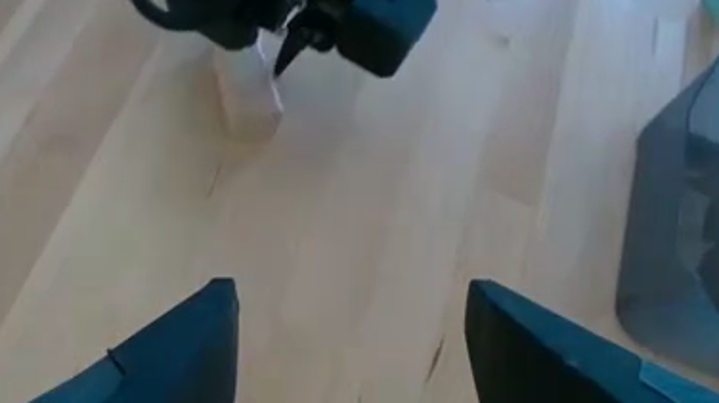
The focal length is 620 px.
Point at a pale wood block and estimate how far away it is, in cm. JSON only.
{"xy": [251, 104], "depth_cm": 39.4}
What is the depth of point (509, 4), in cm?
48.9
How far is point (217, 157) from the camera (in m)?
0.397
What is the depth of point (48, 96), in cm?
39.4
